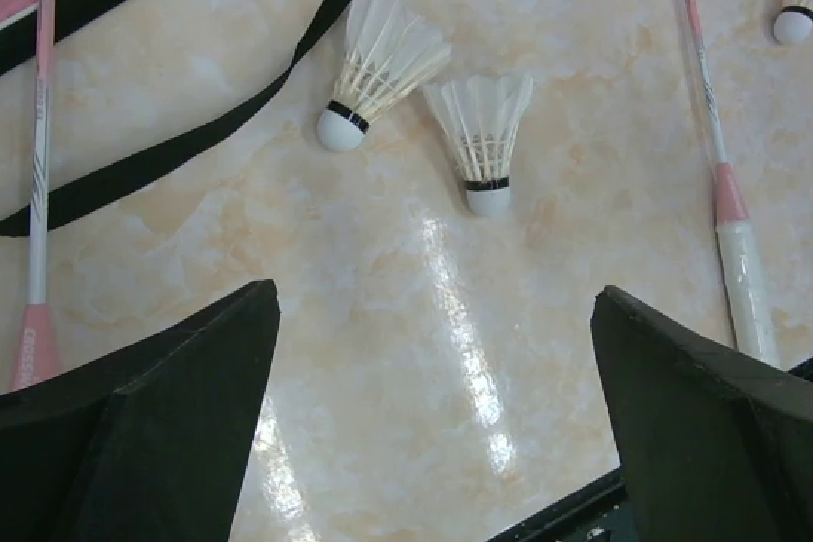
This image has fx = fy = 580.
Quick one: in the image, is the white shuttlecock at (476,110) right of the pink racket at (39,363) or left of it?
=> Right
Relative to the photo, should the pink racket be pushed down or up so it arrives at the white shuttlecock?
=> Up
